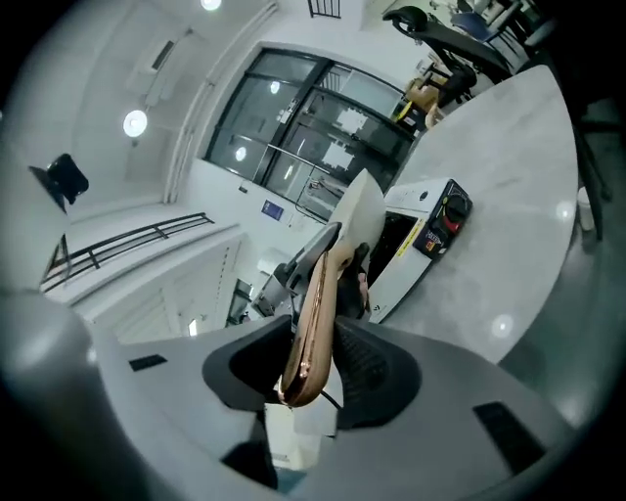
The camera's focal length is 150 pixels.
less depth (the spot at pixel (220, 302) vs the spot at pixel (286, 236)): The spot at pixel (286, 236)
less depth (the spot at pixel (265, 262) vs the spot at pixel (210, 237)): The spot at pixel (210, 237)
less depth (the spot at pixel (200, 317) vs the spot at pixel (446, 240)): The spot at pixel (446, 240)
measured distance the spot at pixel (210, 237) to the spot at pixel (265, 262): 1.16 metres
